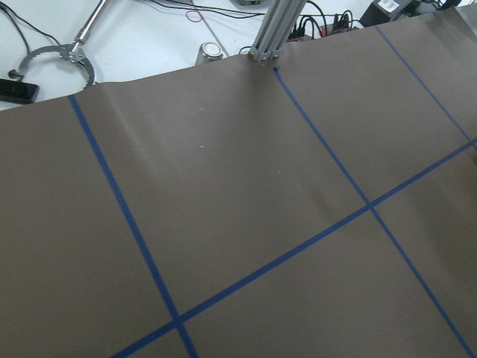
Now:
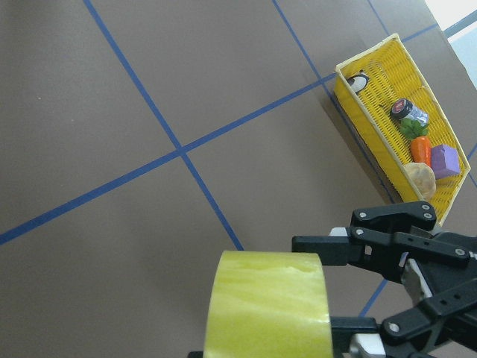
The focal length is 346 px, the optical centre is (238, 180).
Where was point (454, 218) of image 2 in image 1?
out of view
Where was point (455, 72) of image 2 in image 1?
out of view
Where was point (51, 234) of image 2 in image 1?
[300, 264]
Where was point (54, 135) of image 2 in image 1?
[292, 196]
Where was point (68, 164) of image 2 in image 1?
[303, 216]
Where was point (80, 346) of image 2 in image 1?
[329, 347]
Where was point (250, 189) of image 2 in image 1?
[430, 236]
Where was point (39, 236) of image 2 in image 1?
[294, 265]
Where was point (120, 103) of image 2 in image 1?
[327, 172]
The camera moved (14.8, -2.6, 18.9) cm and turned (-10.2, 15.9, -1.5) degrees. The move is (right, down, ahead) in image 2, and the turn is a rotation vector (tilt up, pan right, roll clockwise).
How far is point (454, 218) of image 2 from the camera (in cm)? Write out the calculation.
Match in image 1: out of view, so can't triangulate
Depth by eye ≈ 87.0 cm
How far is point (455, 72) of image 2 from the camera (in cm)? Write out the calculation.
Match in image 1: out of view, so can't triangulate
Depth by eye ≈ 115.3 cm
